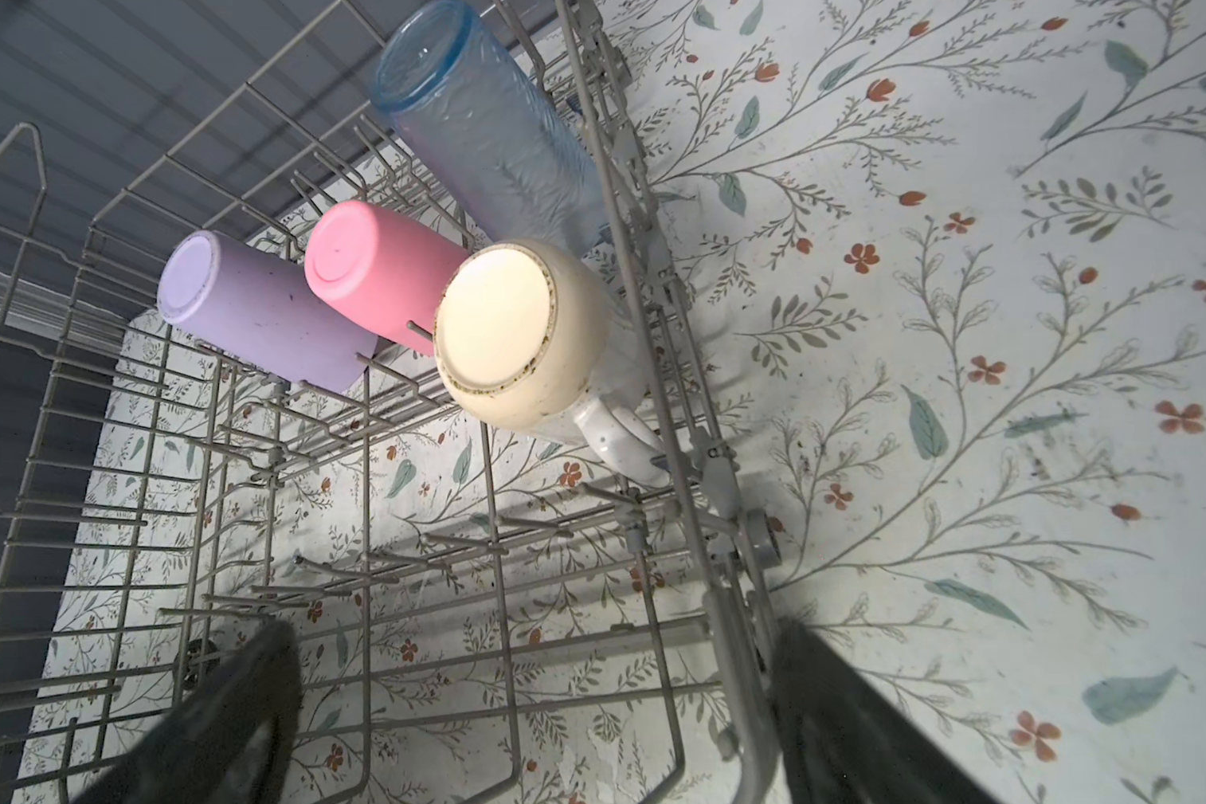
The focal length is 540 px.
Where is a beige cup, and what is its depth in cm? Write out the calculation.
Pixel: (540, 354)
Edges: (536, 434), (598, 278)
Span in the image = √((598 - 536)² + (434 - 278)²) = 168 px
Real span ≈ 7.3 cm
Depth = focal length × real span / span in the image = 540 × 7.3 / 168 = 23.5 cm
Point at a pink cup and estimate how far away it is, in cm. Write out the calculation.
Pixel: (381, 264)
Edges: (358, 324), (404, 217)
Span in the image = √((404 - 358)² + (324 - 217)²) = 116 px
Real span ≈ 6.7 cm
Depth = focal length × real span / span in the image = 540 × 6.7 / 116 = 31.2 cm
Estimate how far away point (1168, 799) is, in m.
0.188
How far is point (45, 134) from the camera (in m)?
0.575
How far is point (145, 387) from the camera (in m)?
0.716
